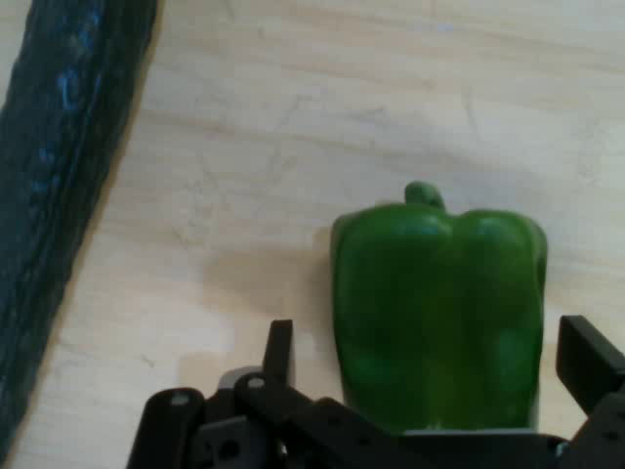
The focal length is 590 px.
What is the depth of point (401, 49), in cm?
22.5
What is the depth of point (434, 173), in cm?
22.3
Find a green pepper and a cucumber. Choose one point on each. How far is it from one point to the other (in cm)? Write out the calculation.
Green pepper: pixel (439, 290), depth ≈ 16.5 cm
Cucumber: pixel (63, 116), depth ≈ 19.5 cm
Gap in the image plane ≈ 12.9 cm
Depth gap = 19.5 - 16.5 = 3.0 cm
Total distance = sqrt(gap in the image plane^2 + depth gap^2) = sqrt(12.9^2 + 3.0^2) = 13.2 cm
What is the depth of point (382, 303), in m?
0.166
